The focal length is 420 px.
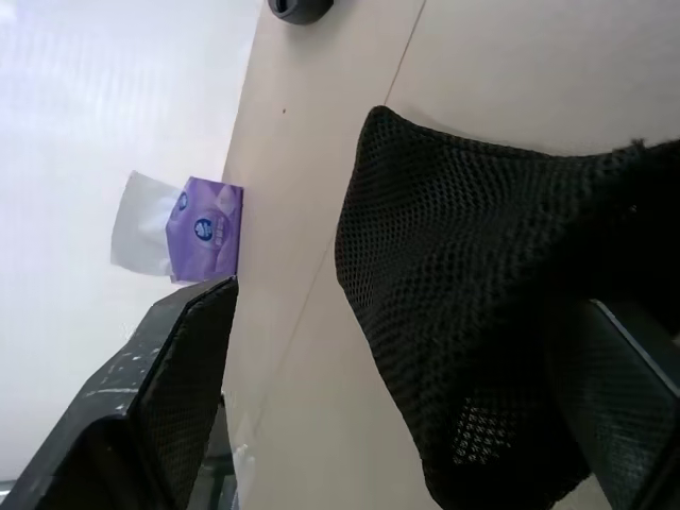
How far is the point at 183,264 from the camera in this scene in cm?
43.0

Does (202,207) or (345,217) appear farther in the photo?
(202,207)

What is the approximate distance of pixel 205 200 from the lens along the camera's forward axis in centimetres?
42.7

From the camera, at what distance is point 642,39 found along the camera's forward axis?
0.10 meters

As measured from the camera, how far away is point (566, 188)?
79 millimetres

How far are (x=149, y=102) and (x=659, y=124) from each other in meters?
0.62

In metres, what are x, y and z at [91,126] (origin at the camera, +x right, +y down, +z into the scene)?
(-0.342, -0.179, 0.566)

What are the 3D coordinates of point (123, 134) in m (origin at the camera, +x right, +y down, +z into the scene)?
(-0.306, -0.173, 0.581)

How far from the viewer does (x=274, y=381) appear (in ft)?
1.07

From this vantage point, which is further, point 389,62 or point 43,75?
point 43,75

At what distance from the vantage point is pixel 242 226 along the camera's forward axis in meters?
0.47

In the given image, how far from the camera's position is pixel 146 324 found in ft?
0.23

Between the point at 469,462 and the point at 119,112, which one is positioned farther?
the point at 119,112

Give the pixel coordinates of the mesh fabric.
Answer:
(457, 320)

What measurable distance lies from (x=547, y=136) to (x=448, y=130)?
0.164 feet

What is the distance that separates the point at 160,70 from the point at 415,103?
51.0 centimetres

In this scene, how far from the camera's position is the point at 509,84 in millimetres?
138
